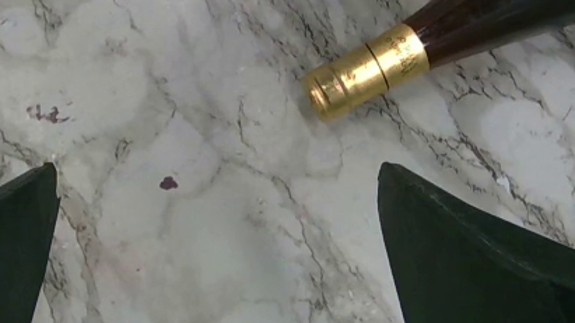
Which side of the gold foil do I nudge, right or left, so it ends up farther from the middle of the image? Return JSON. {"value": "left"}
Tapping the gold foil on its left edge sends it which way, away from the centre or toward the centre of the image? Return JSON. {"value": "away from the centre"}
